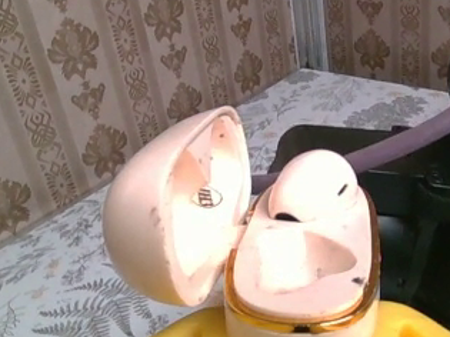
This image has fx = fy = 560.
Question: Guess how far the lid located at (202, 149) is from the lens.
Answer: 9.9cm

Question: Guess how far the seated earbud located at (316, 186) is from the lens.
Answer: 9.6cm

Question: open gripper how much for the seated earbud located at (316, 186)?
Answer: 1.6cm

